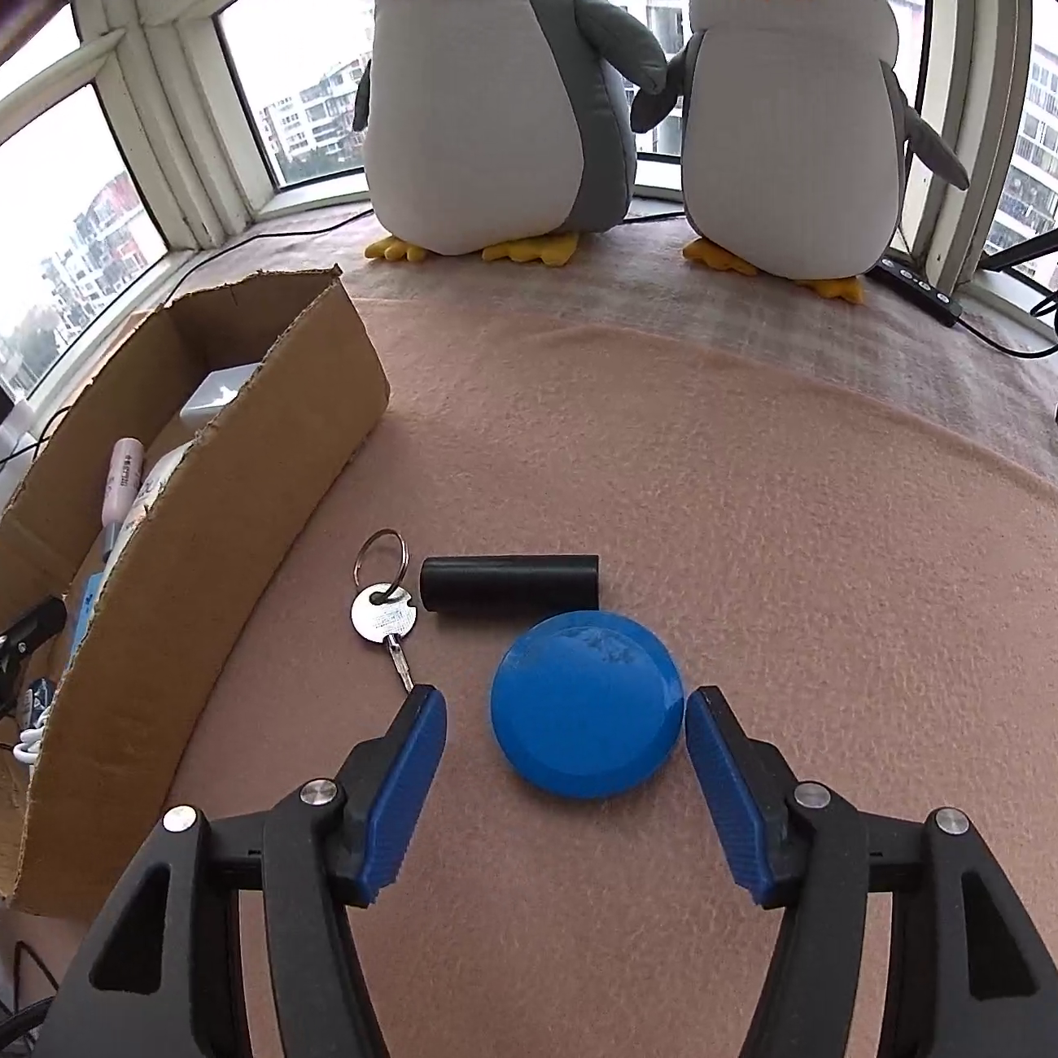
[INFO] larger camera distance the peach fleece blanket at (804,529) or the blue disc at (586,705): peach fleece blanket
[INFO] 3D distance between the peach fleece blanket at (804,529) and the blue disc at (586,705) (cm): 9.4
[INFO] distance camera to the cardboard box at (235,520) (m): 0.133
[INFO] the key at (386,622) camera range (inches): 5.9
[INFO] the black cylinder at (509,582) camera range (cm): 14.1
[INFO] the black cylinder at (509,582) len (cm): 5.2
